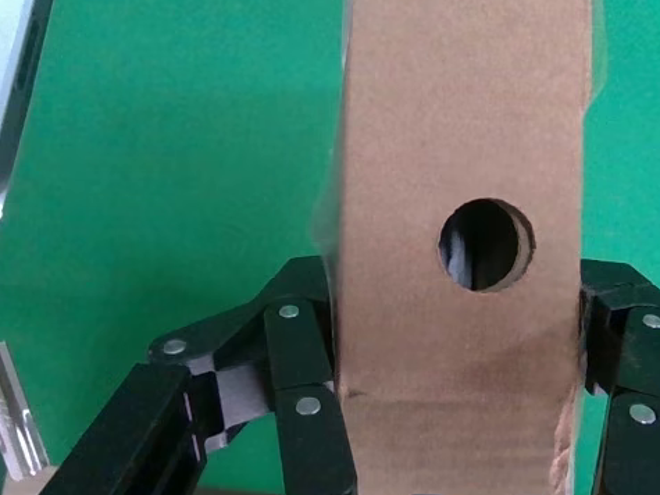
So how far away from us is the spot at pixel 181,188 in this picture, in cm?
approx. 36.5cm
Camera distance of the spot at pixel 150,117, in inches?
approx. 14.4in
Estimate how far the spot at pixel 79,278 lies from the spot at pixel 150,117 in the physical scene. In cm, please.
approx. 10.1cm
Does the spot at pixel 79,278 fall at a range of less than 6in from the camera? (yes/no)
no
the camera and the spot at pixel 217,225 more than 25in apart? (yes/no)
no
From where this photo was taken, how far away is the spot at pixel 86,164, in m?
approx. 0.368m
